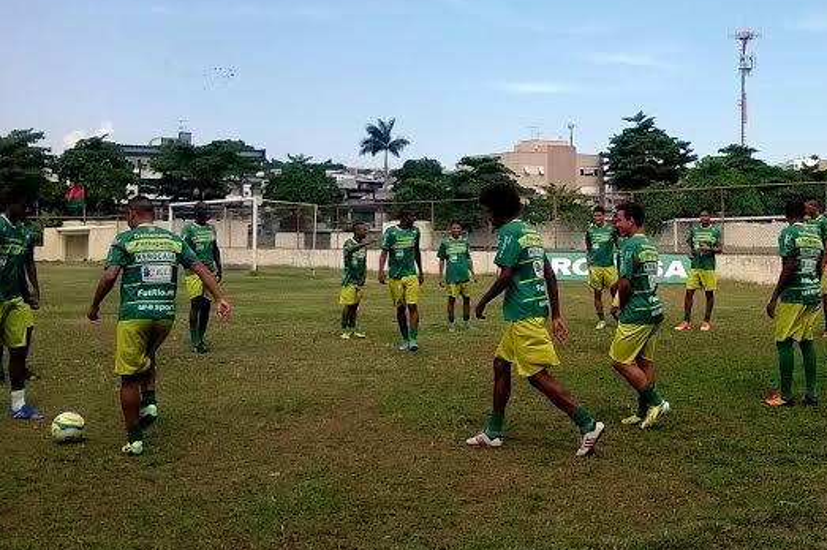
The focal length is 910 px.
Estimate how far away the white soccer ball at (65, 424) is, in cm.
789.8
